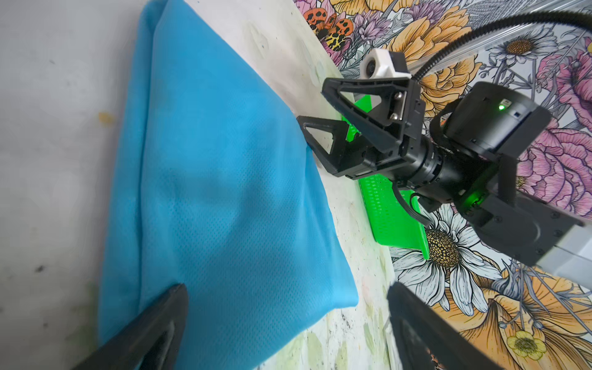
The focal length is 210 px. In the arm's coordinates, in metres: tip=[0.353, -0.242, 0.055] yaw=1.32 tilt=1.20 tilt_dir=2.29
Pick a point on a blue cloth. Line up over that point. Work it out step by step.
Blue cloth: pixel (220, 220)
Spot straight below the gripper: (257, 294)
Offset right in the picture ≈ -0.017 m
Offset up in the picture ≈ 0.034 m
Picture right, in the arm's axes = (cos(yaw), sin(yaw)) = (cos(1.32), sin(1.32)) = (0.248, 0.969)
Picture up, in the arm's axes = (-sin(yaw), cos(yaw)) = (-0.969, 0.248)
Move = offset right * picture right + offset up * picture up = -0.017 * (0.248, 0.969) + 0.034 * (-0.969, 0.248) = (-0.037, -0.008) m
New position = tip + move = (0.353, -0.242) + (-0.037, -0.008) = (0.316, -0.250) m
Length of the move = sqrt((-0.037)^2 + (-0.008)^2) = 0.038 m
Lined up to begin with (within 0.02 m)? 0.038 >= 0.02, so no
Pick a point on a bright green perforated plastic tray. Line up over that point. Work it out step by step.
Bright green perforated plastic tray: pixel (397, 230)
Spot straight below the gripper: (257, 294)
Offset right in the picture ≈ 0.391 m
Offset up in the picture ≈ 0.087 m
Picture right, in the arm's axes = (cos(yaw), sin(yaw)) = (cos(1.32), sin(1.32)) = (0.248, 0.969)
Picture up, in the arm's axes = (-sin(yaw), cos(yaw)) = (-0.969, 0.248)
Move = offset right * picture right + offset up * picture up = 0.391 * (0.248, 0.969) + 0.087 * (-0.969, 0.248) = (0.013, 0.400) m
New position = tip + move = (0.353, -0.242) + (0.013, 0.400) = (0.366, 0.158) m
Length of the move = sqrt(0.013^2 + 0.400^2) = 0.400 m
Lined up to begin with (within 0.02 m)? 0.400 >= 0.02, so no
